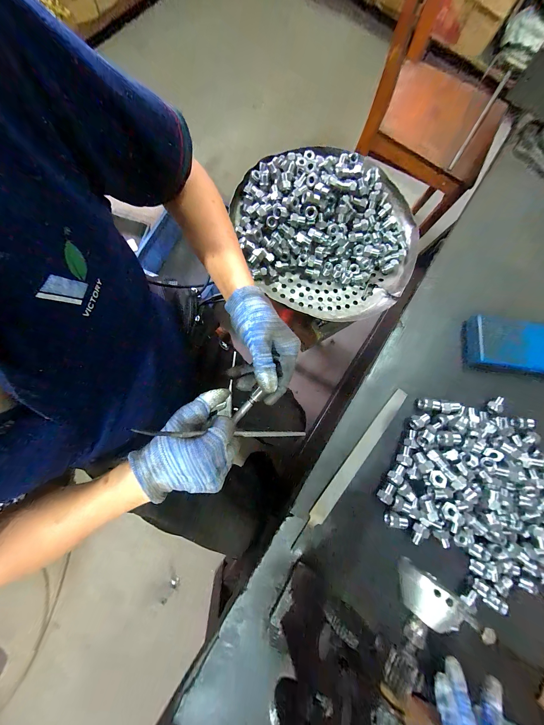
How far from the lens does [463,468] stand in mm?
370

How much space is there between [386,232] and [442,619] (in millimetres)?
568

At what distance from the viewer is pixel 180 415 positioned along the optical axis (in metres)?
0.251

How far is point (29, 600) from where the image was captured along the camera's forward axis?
82.0 cm

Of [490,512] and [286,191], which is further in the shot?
[286,191]

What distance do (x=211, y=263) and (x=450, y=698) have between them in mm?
618

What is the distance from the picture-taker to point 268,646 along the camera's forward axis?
330 mm

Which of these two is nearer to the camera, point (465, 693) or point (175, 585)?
point (465, 693)

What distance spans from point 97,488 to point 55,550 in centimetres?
8.4

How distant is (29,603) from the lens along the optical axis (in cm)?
81.5

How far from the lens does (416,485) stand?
380mm

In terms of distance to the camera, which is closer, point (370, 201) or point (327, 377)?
point (370, 201)

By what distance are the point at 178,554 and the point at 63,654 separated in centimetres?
38.4

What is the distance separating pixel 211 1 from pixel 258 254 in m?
0.955

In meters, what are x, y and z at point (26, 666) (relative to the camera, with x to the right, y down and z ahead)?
(-0.746, 0.923, 0.734)

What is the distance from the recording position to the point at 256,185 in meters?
0.477

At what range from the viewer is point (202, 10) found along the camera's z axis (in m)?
0.725

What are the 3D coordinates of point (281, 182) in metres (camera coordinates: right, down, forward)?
(0.017, -0.336, 0.450)

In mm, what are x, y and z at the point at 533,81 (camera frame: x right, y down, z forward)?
(574, -617, 531)

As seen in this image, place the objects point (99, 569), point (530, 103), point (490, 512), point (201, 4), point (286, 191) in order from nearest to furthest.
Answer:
point (490, 512) < point (286, 191) < point (530, 103) < point (201, 4) < point (99, 569)

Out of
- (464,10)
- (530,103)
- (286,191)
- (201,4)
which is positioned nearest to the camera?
(286,191)

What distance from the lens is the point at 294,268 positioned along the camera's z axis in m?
0.489

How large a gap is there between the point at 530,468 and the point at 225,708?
0.564 m
